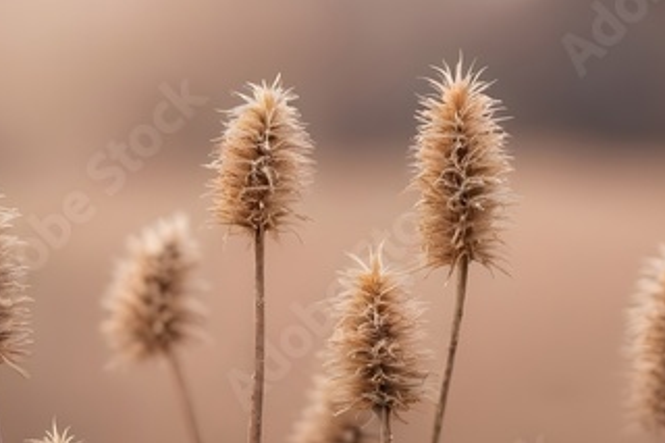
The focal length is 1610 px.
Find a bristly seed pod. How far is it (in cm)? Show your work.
Position in the image: (460, 171)
Opposite edges: (456, 265), (460, 57)
Size in the image = √((460 - 456)² + (265 - 57)²) = 208 px
Actual size ≈ 6.0 cm
Distance from the camera = focal length · actual size / size in the image = 1610 · 6.0 / 208 = 46.4 cm
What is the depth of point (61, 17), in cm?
58.7
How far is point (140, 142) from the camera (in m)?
0.60
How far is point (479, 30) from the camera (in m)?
0.63
